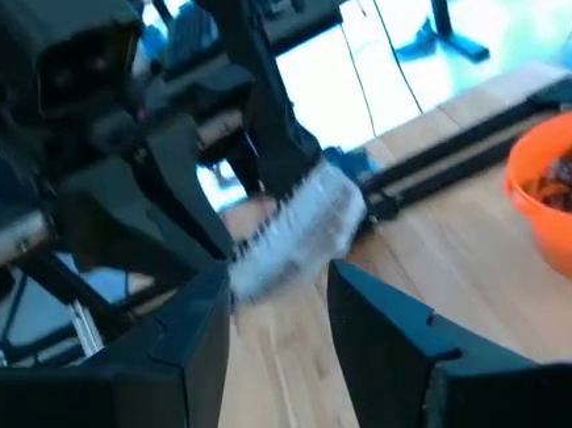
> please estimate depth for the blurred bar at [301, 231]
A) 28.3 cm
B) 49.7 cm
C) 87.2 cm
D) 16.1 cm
D)
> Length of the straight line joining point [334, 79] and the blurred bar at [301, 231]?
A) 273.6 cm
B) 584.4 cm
A)
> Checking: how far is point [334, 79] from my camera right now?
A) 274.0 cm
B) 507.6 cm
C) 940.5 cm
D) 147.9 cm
A)
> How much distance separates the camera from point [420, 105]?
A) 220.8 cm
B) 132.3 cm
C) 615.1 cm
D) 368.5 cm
A)
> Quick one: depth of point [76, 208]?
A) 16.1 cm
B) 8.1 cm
A)
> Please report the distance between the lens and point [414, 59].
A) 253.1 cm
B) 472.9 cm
A)
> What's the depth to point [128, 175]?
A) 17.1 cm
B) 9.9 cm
A)
